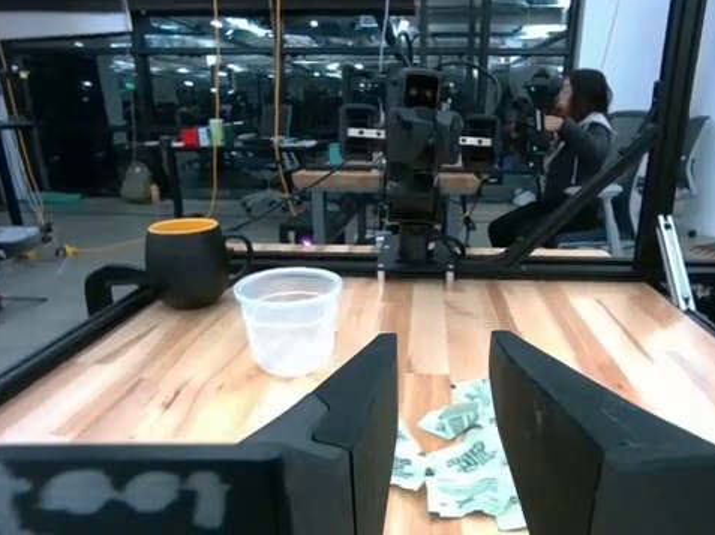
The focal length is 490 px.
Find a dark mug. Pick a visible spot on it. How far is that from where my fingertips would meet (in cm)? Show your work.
Where the fingertips would meet: pixel (450, 355), depth ≈ 11.0 cm
Dark mug: pixel (186, 255), depth ≈ 60.7 cm
Ahead = object depth − fingertip depth = 60.7 − 11.0 = 49.7 cm
Right of the fingertips ≈ -28.4 cm
Down from the fingertips ≈ -3.7 cm
Total distance = √(ahead² + right² + down²) = √(49.7² + (-28.4)² + (-3.7)²) = 57.4 cm
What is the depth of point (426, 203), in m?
0.722
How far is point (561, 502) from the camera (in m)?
0.071
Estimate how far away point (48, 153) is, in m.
4.551
